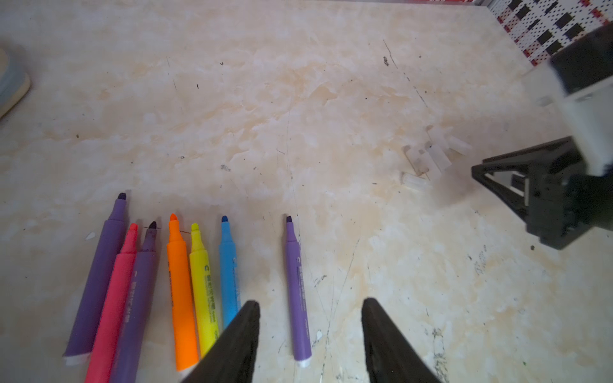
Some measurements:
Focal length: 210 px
From the camera's viewpoint, the farther of the spot at (99, 177) and the spot at (516, 134) is the spot at (516, 134).
Going straight from the spot at (252, 189) to the spot at (465, 325) covers 27 centimetres.
The distance from the camera to the spot at (431, 91) comes out to 36 centimetres.
The spot at (253, 147) is at a depth of 25 centimetres.
The distance from the camera to the spot at (252, 189) is 24 centimetres.
